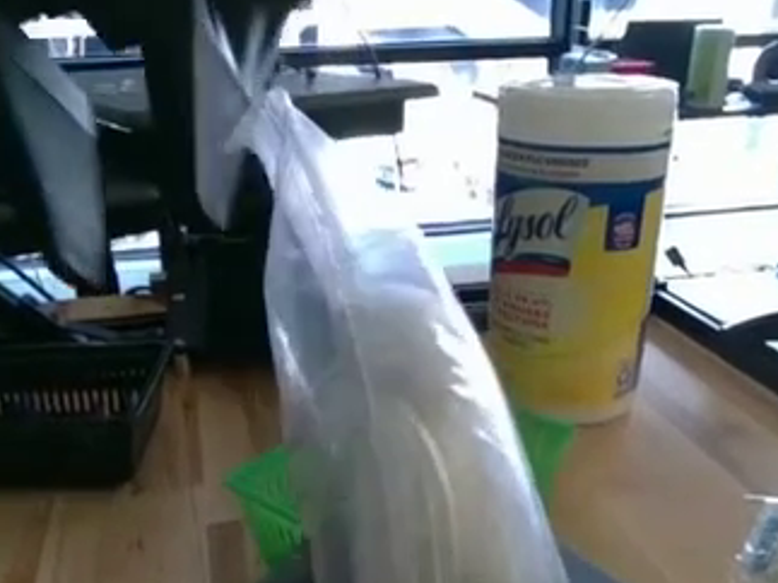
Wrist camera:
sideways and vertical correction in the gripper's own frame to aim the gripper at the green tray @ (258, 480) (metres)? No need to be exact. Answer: Left 0.06 m, down 0.11 m.
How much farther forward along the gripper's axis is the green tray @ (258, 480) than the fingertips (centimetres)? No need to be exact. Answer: Roughly 24 cm.
